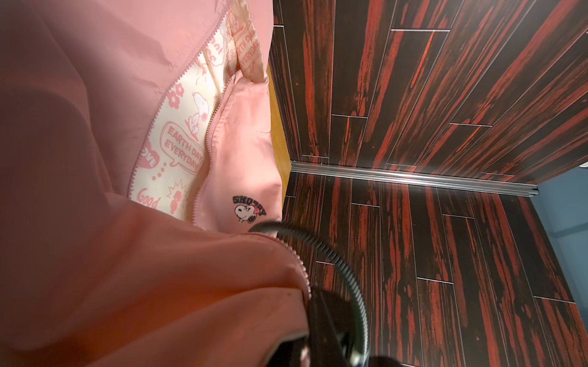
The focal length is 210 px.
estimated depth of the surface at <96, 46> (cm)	14.2
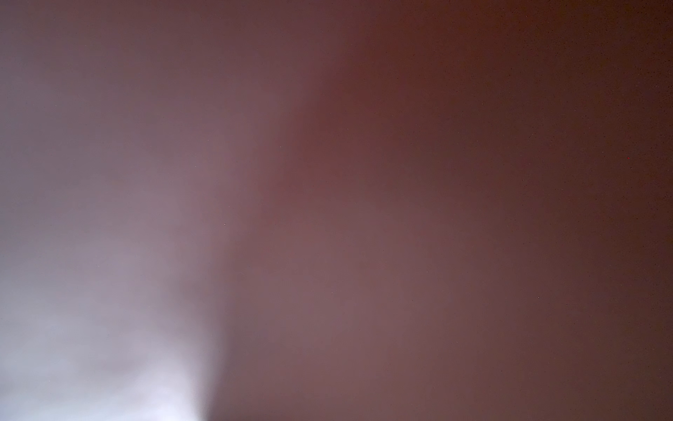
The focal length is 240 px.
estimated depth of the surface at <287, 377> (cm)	5.7
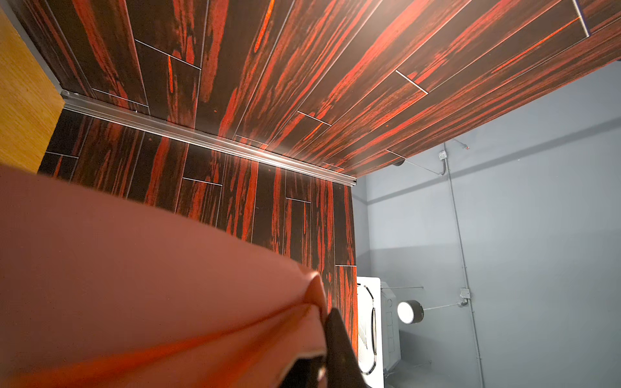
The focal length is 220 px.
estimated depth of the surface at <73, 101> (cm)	54.5
